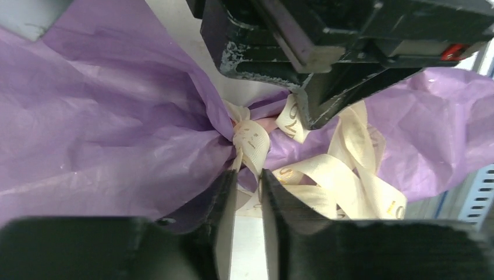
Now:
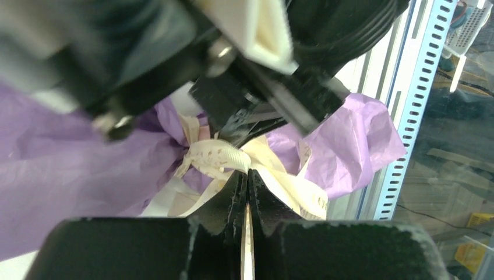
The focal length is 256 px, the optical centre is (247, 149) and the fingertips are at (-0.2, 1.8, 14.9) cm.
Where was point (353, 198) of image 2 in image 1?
[426, 206]
